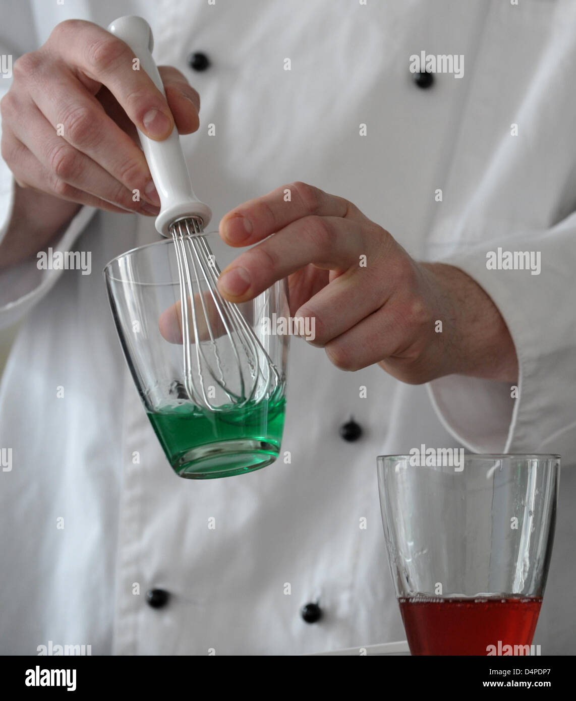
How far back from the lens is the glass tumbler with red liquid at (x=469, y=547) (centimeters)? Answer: 49.0cm
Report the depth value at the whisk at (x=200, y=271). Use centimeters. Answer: 53.8cm
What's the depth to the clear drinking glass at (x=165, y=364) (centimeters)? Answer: 52.8cm
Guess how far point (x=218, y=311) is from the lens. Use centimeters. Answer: 54.1cm
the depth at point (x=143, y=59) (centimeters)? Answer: 61.0cm
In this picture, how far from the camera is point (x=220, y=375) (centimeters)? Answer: 53.0cm
